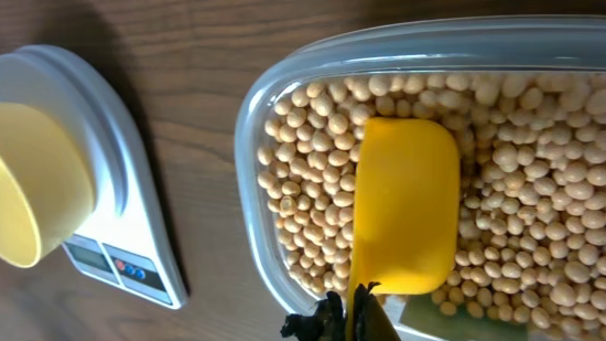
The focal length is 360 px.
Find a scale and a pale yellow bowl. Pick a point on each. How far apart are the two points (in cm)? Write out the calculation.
Scale: at (40, 77), depth: about 23.6 cm
Pale yellow bowl: at (40, 183), depth: about 21.7 cm
Gap across the image: about 7.3 cm
Depth gap = 23.6 - 21.7 = 1.9 cm
Total distance = sqrt(gap across the image^2 + depth gap^2) = sqrt(7.3^2 + 1.9^2) = 7.5 cm
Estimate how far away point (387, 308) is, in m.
0.15
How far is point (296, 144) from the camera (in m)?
0.14
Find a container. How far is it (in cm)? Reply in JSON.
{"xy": [564, 43], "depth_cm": 8.5}
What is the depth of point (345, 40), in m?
0.11
